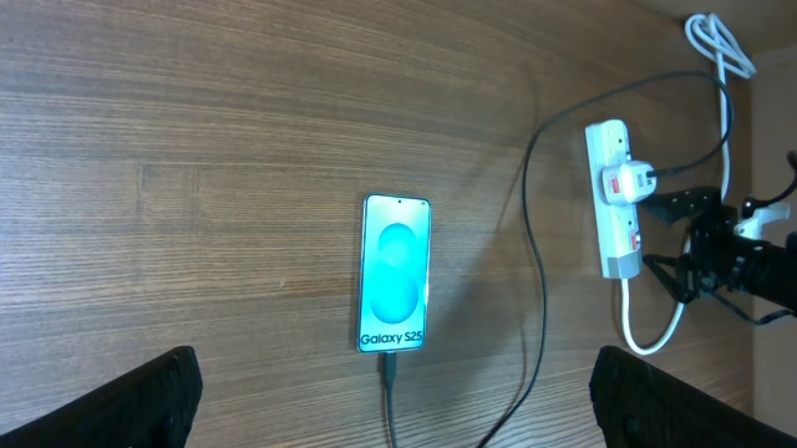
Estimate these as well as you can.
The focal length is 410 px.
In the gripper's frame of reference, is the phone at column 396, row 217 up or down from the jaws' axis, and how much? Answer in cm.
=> The up/down move of the end effector in its own frame that lines it up with the phone at column 396, row 217 is 9.0 centimetres down.
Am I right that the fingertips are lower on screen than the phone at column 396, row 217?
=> Yes.
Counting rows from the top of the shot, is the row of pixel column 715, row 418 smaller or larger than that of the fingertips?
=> The row number is larger for pixel column 715, row 418.
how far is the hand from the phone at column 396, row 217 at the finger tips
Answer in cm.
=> Distance from the claw tips to the phone at column 396, row 217 is estimated at 29.1 centimetres.
